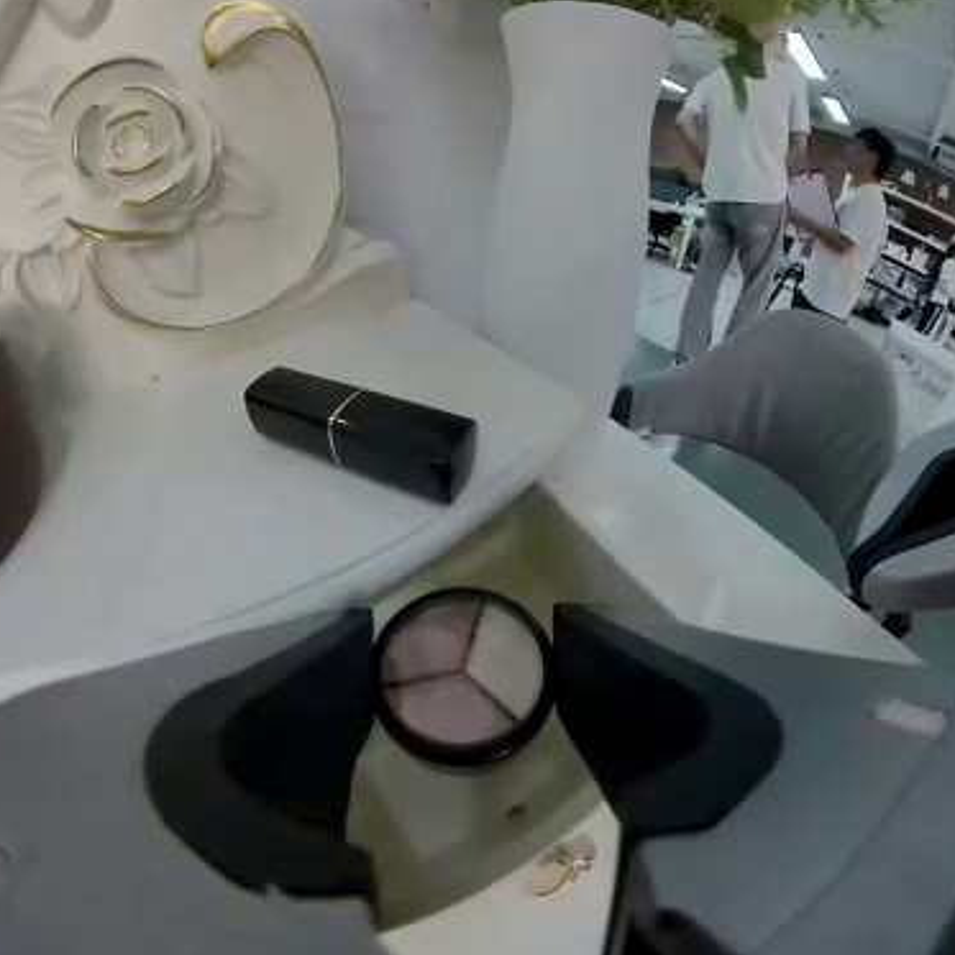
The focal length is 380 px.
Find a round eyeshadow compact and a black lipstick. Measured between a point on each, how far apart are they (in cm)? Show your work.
Round eyeshadow compact: at (464, 674), depth ~ 8.5 cm
Black lipstick: at (359, 428), depth ~ 10.4 cm
Gap in the image plane ~ 6.7 cm
Depth gap = 10.4 - 8.5 = 1.9 cm
Distance = sqrt(gap in the image plane**2 + depth gap**2) = sqrt(6.7**2 + 1.9**2) = 7.0 cm
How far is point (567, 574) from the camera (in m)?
0.146
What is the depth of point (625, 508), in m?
0.223
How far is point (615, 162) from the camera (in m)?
0.142
